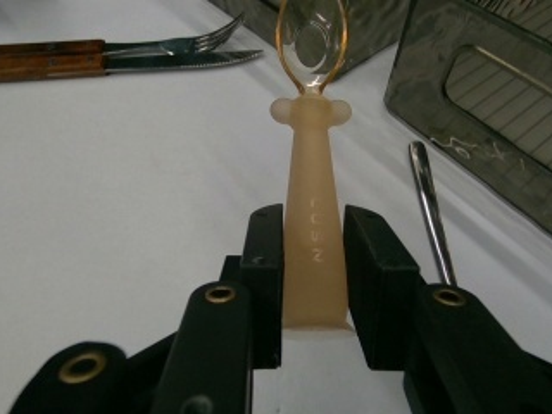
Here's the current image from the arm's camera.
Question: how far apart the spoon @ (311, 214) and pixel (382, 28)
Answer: 19.6 cm

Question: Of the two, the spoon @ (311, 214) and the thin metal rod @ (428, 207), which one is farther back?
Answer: the thin metal rod

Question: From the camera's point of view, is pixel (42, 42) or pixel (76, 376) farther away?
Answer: pixel (42, 42)

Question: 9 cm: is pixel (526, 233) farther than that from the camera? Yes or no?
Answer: yes

